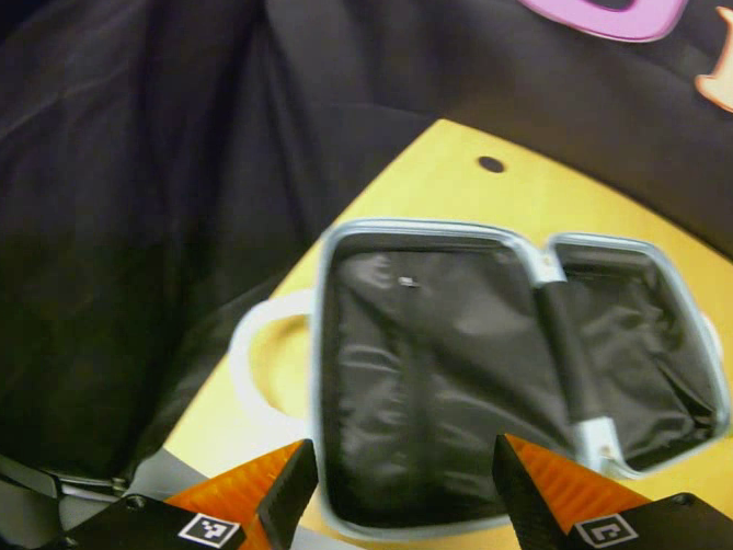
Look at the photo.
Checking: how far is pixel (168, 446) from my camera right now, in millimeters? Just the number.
236

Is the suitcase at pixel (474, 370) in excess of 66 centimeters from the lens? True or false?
False

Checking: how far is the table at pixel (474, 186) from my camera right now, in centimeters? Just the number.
52.0

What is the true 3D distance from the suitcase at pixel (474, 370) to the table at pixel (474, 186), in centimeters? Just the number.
36.4

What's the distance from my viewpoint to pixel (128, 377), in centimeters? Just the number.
60.6

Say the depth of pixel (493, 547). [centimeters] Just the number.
18.7

